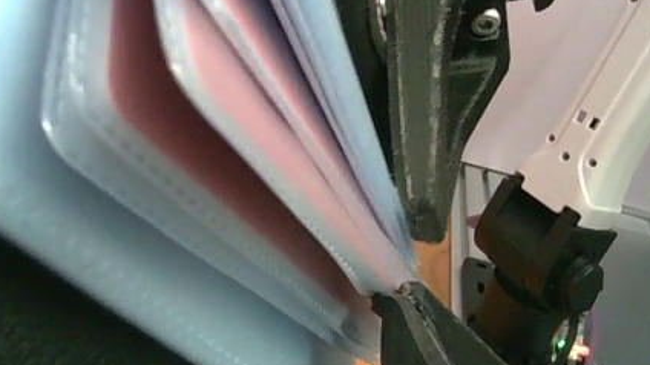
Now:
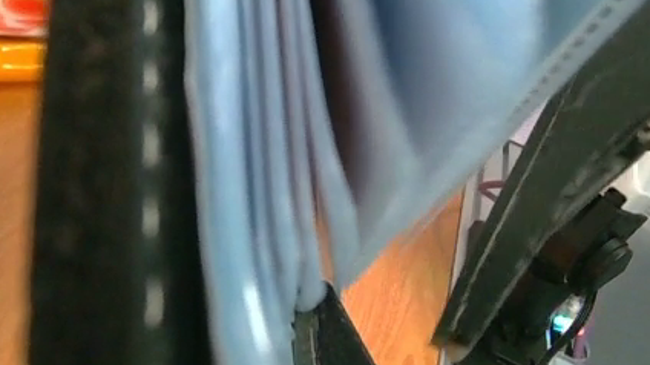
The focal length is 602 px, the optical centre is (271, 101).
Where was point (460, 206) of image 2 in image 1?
[449, 246]
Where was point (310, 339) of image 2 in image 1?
on the gripper
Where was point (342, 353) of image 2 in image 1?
on the gripper
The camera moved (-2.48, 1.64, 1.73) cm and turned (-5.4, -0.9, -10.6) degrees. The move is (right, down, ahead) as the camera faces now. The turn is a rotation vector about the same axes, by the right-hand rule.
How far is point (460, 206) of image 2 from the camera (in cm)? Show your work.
Match in image 1: (449, 246)
Lens distortion: small
Corrected for the turn = (449, 246) rotated by (5.4, 0.9, 10.6) degrees = (431, 218)
Shift in x = 431 - 460 = -29 px
Pixels from centre = 431 - 271 = 160 px
Depth = (focal length * move right - pixels from centre * move ahead) / shift = (602 * (-2.48) - 160 * 1.73) / (-29) = (-1492.96 - 276.8) / (-29) = -1769.76 / (-29) = 61.0 cm
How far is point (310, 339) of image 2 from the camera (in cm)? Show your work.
Match in image 1: it moves with the camera, so can't triangulate
Depth ≈ 7.2 cm
